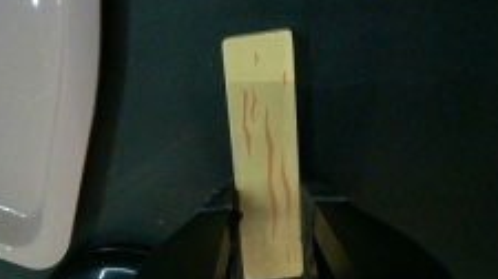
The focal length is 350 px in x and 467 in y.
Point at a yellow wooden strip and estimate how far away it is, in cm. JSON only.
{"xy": [268, 151], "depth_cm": 12.4}
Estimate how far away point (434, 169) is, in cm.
12.6
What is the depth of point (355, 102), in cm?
12.4
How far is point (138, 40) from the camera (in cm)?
12.8
